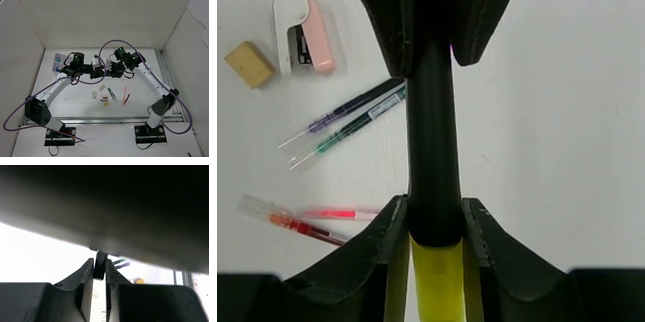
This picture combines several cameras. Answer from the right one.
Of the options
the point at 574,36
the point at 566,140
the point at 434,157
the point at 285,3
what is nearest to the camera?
the point at 434,157

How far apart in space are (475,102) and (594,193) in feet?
0.533

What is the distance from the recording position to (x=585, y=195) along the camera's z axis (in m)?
0.436

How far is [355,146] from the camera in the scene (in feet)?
1.238

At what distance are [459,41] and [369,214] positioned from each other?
0.306 meters

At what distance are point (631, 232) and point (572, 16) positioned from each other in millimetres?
240

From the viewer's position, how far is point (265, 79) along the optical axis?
13.33 inches

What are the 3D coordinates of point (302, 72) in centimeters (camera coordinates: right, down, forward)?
(-10.6, -7.4, 35.0)

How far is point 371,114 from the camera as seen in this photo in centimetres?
36.9

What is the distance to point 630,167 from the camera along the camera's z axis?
436 mm

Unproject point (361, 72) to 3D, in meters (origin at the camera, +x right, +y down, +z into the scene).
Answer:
(-0.059, -0.074, 0.359)

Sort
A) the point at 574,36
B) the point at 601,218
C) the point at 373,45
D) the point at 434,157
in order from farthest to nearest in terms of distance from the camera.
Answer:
the point at 601,218
the point at 574,36
the point at 373,45
the point at 434,157

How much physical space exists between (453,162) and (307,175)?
0.901 ft

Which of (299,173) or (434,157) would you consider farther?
(299,173)

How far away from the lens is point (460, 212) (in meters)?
0.133

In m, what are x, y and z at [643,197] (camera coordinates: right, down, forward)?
(0.226, 0.039, 0.450)

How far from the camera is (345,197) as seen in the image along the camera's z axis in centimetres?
39.0

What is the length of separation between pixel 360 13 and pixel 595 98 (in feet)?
0.765

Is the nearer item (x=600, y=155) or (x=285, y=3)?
(x=285, y=3)

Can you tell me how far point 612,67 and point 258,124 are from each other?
0.326m

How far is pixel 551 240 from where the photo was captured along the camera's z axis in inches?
17.50

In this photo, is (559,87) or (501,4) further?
(559,87)

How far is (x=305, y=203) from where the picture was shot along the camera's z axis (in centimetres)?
38.4
